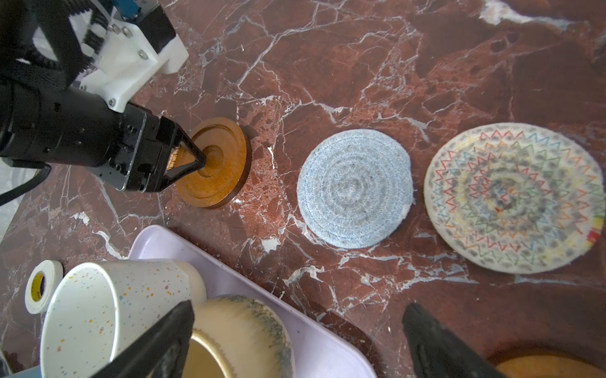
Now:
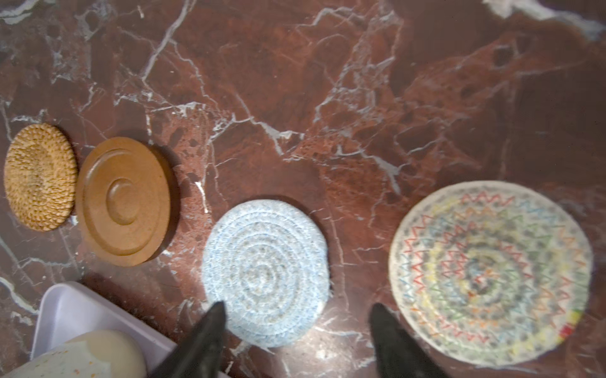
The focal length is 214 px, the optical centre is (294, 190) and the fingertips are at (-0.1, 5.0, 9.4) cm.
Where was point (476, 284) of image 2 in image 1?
[501, 201]
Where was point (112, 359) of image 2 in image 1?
[189, 274]
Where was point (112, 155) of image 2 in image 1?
[208, 130]
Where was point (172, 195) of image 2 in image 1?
[248, 155]
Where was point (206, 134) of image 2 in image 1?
[279, 115]
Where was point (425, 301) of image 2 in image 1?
[458, 218]
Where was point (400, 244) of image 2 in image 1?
[432, 174]
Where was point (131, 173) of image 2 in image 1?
[220, 141]
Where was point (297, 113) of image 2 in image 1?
[347, 95]
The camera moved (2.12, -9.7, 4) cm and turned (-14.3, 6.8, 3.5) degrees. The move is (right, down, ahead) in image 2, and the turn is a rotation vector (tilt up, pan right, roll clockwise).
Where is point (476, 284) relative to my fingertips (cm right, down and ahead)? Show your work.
Same point in image 1: (501, 201)
Lens distortion: small
Corrected for the turn = (501, 201) rotated by (14.3, -6.8, -3.5) degrees = (460, 137)
Parallax in y = 137 - 284 = -147 px
Pixels from centre = 137 - 190 = -53 px
Depth = (focal length * move down - pixels from centre * move ahead) / parallax = (214 * (-9.7) - (-53) * 4) / (-147) = (-2075.8 - (-212)) / (-147) = -1863.8 / (-147) = 12.7 cm
Right of the camera ~ 10.8 cm
Down from the camera ~ 5.2 cm
Offset = (right, down, depth) - fingertips = (10.8, 5.2, 12.7) - (-0.1, 5.0, 9.4) = (10.9, 0.2, 3.3) cm
Between the fingers? no
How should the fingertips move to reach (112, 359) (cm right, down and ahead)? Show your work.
Same point in image 1: (189, 274)
Lens distortion: small
Corrected for the turn = (189, 274) rotated by (14.3, -6.8, -3.5) degrees = (168, 227)
Parallax in y = 227 - 359 = -132 px
Pixels from centre = 227 - 190 = 37 px
Depth = (focal length * move down - pixels from centre * move ahead) / parallax = (214 * (-9.7) - 37 * 4) / (-132) = (-2075.8 - 148) / (-132) = -2223.8 / (-132) = 16.8 cm
Right of the camera ~ -14.4 cm
Down from the camera ~ 12.5 cm
Offset = (right, down, depth) - fingertips = (-14.4, 12.5, 16.8) - (-0.1, 5.0, 9.4) = (-14.3, 7.5, 7.4) cm
Between the fingers? no
